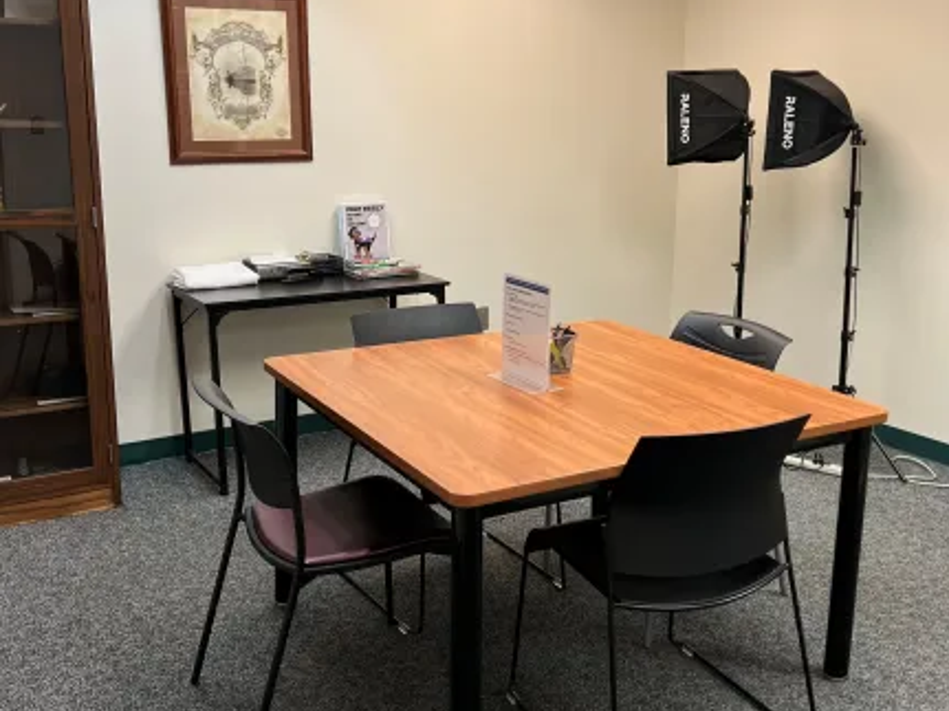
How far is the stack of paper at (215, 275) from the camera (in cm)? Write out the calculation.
Edges: (172, 281), (256, 273)
Actual size ≈ 33.2 cm
Size in the image = sqrt((256 - 172)^2 + (281 - 273)^2) = 84 px
Focal length ≈ 1020 px
Distance = focal length * actual size / size in the image = 1020 * 33.2 / 84 = 403.1 cm
